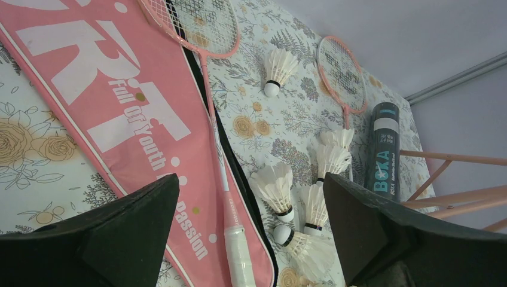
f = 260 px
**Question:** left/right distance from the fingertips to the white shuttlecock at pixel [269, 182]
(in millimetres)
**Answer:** right 22 millimetres

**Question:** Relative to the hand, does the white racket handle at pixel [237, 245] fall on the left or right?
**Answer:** left

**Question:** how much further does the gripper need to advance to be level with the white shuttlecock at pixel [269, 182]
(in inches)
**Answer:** 4 inches

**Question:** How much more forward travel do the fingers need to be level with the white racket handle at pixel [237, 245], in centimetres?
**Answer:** 2 centimetres

